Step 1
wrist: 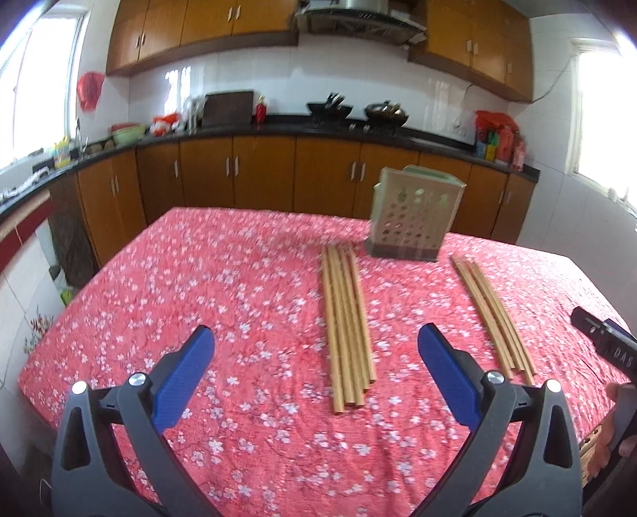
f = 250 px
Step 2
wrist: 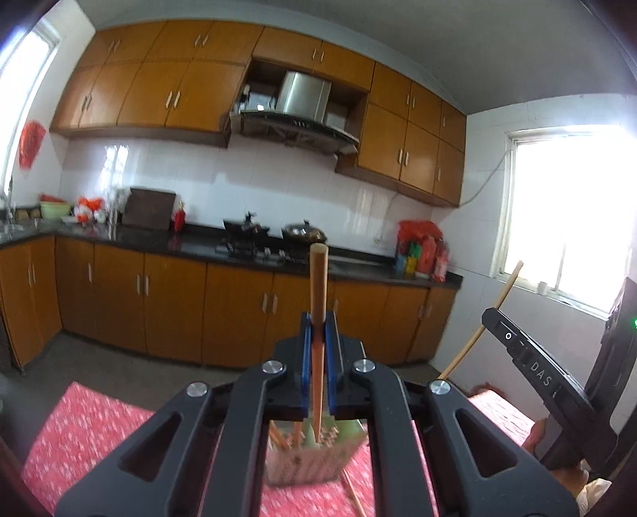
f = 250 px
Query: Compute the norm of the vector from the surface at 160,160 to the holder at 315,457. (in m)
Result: I get 2.03 m.
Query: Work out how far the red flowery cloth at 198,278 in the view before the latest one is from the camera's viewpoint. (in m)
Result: I'd say 0.31 m.
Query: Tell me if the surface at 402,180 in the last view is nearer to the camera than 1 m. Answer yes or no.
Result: no
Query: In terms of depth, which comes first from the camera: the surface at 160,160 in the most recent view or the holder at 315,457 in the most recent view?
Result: The holder at 315,457 in the most recent view, it seems.
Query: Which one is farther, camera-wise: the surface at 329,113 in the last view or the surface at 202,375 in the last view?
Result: That would be the surface at 329,113 in the last view.
